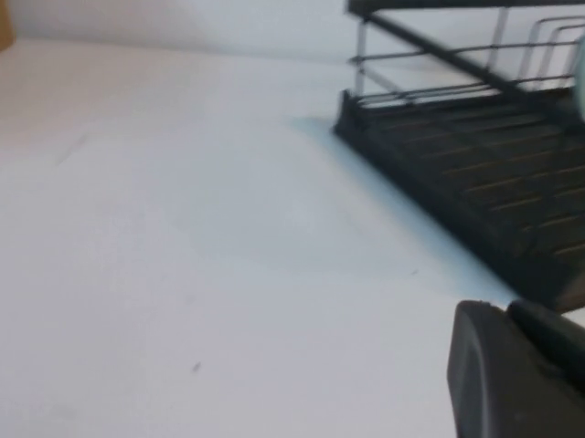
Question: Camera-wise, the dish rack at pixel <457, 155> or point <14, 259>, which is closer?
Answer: Point <14, 259>.

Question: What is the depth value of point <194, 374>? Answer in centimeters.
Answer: 31.2 cm.

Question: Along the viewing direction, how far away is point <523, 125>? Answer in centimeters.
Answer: 57.6 cm.

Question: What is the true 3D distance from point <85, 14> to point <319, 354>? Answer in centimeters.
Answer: 60.4 cm.

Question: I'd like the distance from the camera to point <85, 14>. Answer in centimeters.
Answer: 72.8 cm.

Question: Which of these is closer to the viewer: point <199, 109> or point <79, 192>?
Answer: Point <79, 192>.

